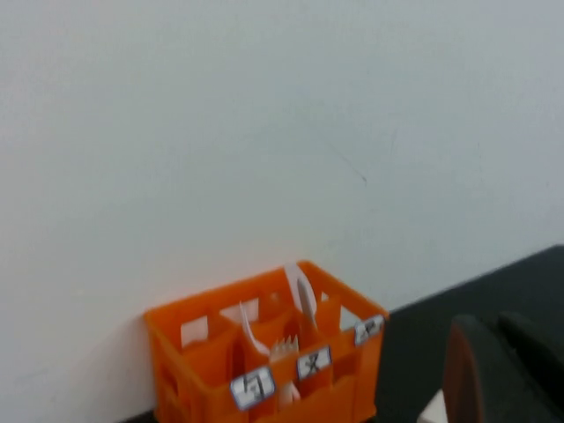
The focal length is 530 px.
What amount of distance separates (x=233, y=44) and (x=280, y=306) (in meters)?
0.29

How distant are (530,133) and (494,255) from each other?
8.18 inches

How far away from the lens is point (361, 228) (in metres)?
0.70

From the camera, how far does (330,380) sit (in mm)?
541

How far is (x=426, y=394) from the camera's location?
25.55 inches

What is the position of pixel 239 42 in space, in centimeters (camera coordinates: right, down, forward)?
(-3.8, -16.8, 51.1)

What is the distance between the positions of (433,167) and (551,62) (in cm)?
26.8

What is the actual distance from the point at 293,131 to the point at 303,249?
0.15 m

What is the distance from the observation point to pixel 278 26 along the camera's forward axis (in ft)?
1.73

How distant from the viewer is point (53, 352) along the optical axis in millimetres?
516

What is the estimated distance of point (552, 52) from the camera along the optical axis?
0.80 meters

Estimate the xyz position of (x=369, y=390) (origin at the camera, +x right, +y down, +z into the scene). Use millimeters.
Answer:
(99, 188, 583)

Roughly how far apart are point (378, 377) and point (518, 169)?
41.8cm

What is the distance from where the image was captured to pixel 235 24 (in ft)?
1.65

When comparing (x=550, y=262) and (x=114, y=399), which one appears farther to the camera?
(x=550, y=262)

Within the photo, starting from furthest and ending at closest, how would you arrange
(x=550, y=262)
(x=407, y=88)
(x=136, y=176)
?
(x=550, y=262) > (x=407, y=88) > (x=136, y=176)

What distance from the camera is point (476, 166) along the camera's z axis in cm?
78.8

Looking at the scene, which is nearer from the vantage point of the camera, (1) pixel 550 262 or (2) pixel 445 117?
(2) pixel 445 117

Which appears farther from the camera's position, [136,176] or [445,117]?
[445,117]

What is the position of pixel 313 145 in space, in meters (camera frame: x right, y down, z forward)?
(0.039, -0.083, 0.603)

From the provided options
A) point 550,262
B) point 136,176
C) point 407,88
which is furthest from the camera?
point 550,262

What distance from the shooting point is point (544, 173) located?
902 mm

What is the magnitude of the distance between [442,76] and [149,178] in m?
0.40
